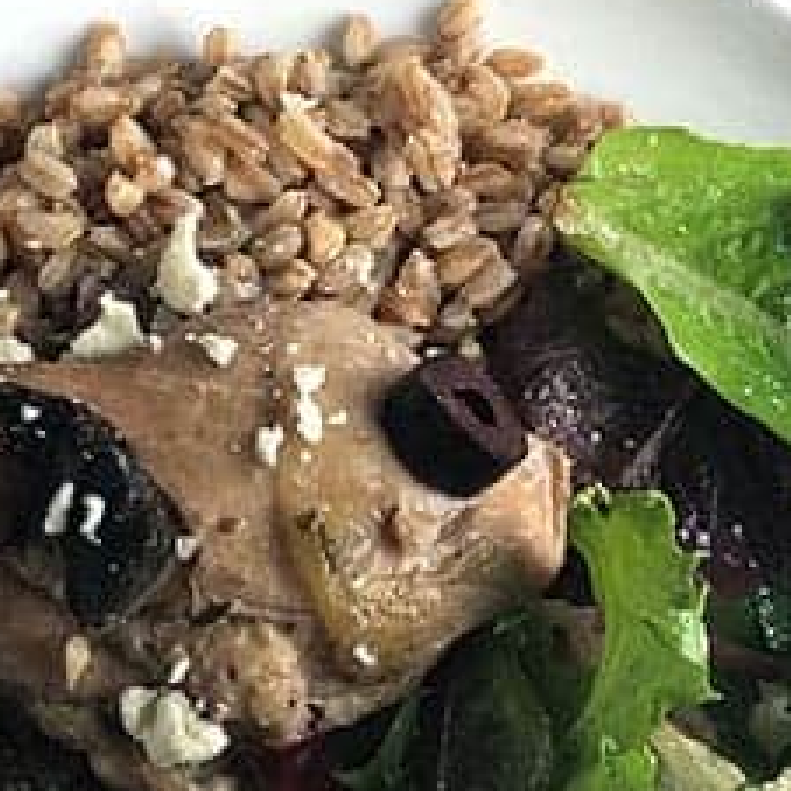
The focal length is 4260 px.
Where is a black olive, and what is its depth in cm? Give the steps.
Pixel: (85, 502)
Edges: (15, 386), (141, 600)
Size in pixels = √((141 - 15)² + (600 - 386)²) = 248 px
Real size ≈ 3.6 cm
Depth = focal length × real size / size in pixels = 4260 × 3.6 / 248 = 61.8 cm
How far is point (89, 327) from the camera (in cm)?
65.6
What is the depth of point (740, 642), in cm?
67.1
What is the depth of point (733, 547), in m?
0.672
